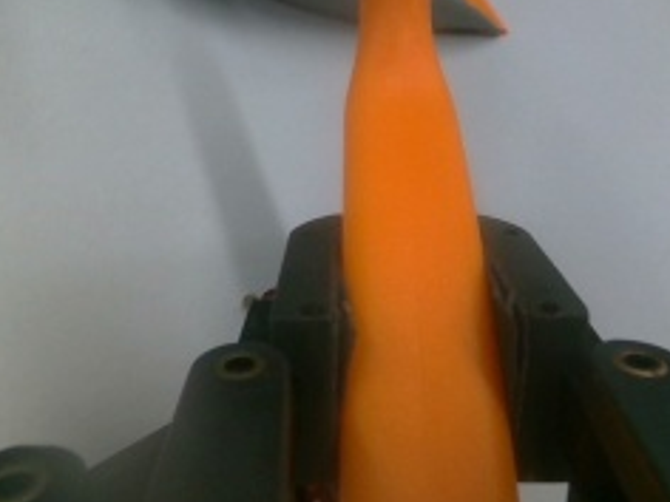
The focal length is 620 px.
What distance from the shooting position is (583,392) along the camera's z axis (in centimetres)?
7.1

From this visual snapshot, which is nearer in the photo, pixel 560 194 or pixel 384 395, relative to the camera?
pixel 384 395

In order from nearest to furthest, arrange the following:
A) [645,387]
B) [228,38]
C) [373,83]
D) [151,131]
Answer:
1. [645,387]
2. [373,83]
3. [151,131]
4. [228,38]

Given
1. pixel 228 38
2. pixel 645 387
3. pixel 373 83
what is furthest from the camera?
pixel 228 38

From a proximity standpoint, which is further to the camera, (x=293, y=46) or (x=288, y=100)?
(x=293, y=46)

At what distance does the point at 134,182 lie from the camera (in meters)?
0.197

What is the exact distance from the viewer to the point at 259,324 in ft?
0.292

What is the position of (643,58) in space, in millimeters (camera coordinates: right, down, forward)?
(147, -92, 286)

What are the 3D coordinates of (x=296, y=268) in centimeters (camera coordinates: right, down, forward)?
(-0.5, 0.2, 8.9)

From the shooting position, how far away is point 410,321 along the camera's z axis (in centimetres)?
8.2

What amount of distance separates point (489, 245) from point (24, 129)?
17.3 centimetres

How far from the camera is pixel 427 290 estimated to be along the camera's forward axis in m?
0.084

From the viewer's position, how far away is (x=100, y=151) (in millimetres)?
204

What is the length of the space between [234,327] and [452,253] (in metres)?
0.097

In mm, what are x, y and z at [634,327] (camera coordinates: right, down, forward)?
(93, 24, 189)

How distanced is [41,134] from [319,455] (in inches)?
6.72

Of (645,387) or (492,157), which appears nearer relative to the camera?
(645,387)

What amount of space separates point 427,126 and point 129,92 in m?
0.164

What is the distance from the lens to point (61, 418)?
149 millimetres

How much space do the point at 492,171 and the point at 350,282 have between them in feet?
0.492

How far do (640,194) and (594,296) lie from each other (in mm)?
58

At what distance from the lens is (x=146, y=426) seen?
5.93 inches

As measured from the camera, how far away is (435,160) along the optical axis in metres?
0.089
